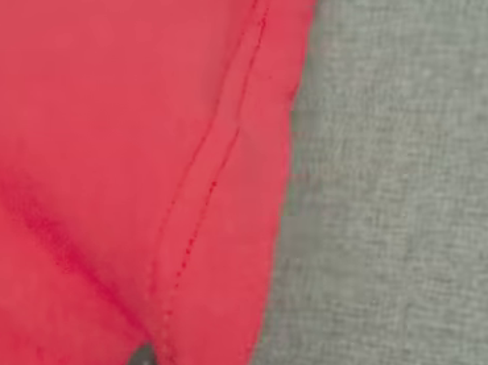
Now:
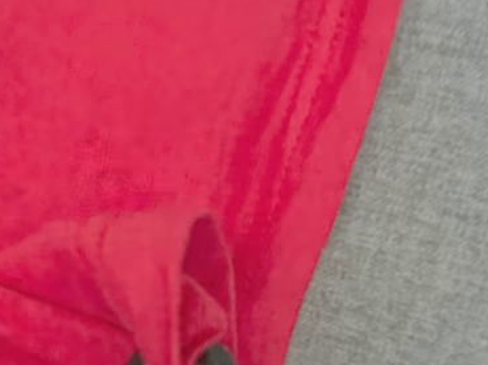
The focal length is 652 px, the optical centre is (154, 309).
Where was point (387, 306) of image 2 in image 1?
[357, 177]
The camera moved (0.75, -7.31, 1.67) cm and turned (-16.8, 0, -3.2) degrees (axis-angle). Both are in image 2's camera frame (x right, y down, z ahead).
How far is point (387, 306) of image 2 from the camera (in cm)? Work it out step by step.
In image 1: (357, 177)
Lens distortion: small
With the camera's turn undone = (357, 177) rotated by (16.8, 0, 3.2) degrees = (393, -28)
Disparity in y = -28 - 306 = -334 px
Pixels from centre = -28 - 309 = -337 px
Depth = (focal length × move down - pixels from centre × move ahead) / disparity = (652 × (-7.31) - (-337) × 1.67) / (-334) = (-4766.12 - (-562.79)) / (-334) = -4203.33 / (-334) = 12.6 cm
